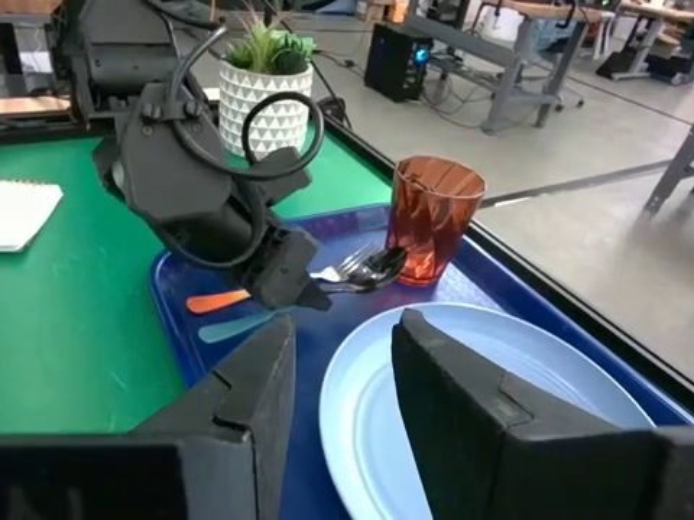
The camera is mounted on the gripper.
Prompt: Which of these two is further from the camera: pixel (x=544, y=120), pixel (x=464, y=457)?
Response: Pixel (x=544, y=120)

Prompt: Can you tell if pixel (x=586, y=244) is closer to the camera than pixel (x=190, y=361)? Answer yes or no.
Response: No

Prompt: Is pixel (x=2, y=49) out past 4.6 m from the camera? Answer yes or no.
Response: No

